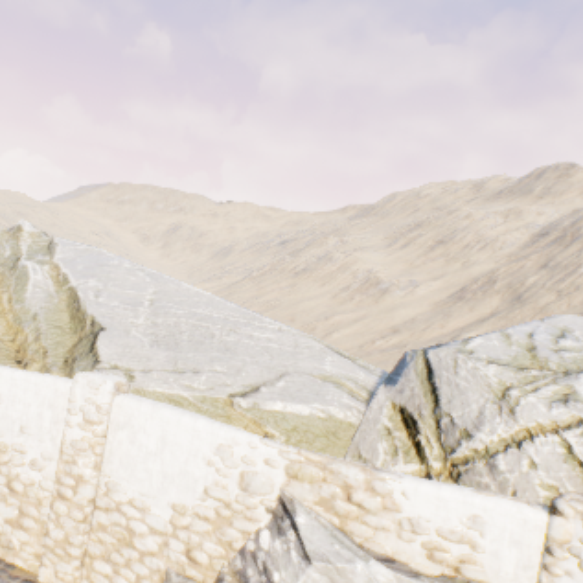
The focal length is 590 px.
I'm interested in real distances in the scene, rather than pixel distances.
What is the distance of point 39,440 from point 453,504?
5.96 metres

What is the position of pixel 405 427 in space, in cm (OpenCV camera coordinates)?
(172, 218, 985)

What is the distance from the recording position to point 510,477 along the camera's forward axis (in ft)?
27.9

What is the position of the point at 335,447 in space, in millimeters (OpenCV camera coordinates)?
(714, 2838, 10924)

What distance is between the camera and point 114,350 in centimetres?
1239

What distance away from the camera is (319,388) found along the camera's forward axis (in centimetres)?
1177

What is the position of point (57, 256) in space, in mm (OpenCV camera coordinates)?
(-7372, -1086, 17530)

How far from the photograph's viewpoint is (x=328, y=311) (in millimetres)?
66987

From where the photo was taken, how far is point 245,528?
25.9ft

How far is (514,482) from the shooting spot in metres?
8.44

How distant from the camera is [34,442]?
28.6 ft

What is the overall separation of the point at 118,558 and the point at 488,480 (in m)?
5.32

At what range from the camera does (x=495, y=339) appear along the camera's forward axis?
11140mm

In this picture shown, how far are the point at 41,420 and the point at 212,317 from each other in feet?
20.1

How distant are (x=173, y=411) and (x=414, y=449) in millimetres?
3836

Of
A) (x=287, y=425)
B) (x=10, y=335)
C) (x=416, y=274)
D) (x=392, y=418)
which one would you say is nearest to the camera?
(x=392, y=418)

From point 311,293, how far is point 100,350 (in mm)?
63401

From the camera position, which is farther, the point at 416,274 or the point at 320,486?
the point at 416,274

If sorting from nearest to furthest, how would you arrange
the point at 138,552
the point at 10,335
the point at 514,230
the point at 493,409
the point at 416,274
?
the point at 138,552, the point at 493,409, the point at 10,335, the point at 416,274, the point at 514,230

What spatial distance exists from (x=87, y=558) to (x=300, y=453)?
12.1ft

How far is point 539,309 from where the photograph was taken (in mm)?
50309

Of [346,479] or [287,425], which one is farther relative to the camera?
[287,425]

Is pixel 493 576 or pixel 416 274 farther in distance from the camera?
pixel 416 274
